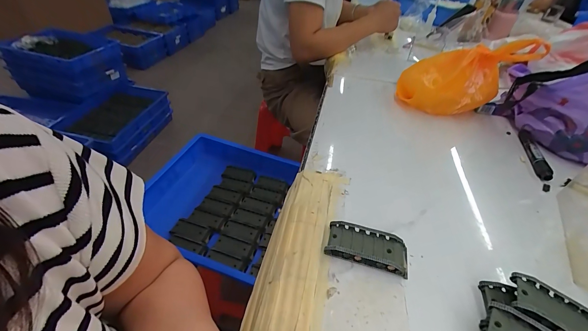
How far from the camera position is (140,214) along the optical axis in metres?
0.271

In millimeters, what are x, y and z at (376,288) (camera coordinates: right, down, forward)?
(92, 137, 295)

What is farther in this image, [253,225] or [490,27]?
[490,27]

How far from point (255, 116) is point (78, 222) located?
128.0 centimetres

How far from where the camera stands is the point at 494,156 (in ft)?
1.628

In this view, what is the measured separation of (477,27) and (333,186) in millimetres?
935

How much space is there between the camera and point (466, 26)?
0.938 metres

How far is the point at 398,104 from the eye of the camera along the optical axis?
24.12 inches

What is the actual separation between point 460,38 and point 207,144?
97.7 centimetres

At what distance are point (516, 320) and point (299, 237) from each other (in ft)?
0.744

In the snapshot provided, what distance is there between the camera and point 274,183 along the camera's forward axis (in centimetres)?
78.0

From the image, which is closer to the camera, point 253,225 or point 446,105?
point 446,105

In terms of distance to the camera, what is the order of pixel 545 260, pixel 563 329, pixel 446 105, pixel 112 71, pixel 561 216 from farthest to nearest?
pixel 112 71
pixel 446 105
pixel 561 216
pixel 545 260
pixel 563 329

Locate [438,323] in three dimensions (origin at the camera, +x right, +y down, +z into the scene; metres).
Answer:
(0.150, 0.164, 0.273)

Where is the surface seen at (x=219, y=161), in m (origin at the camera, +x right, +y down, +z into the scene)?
(-0.233, -0.012, 0.825)

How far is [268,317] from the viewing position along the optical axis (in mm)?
258

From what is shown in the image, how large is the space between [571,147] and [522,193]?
0.507 feet

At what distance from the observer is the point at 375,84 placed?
64.7cm

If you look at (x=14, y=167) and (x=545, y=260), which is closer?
(x=14, y=167)

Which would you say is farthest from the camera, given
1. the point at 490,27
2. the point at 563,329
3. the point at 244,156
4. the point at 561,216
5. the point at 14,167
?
the point at 490,27

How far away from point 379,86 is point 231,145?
45.1 centimetres

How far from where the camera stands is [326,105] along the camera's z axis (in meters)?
0.596

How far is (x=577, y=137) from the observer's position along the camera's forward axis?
45.7 cm
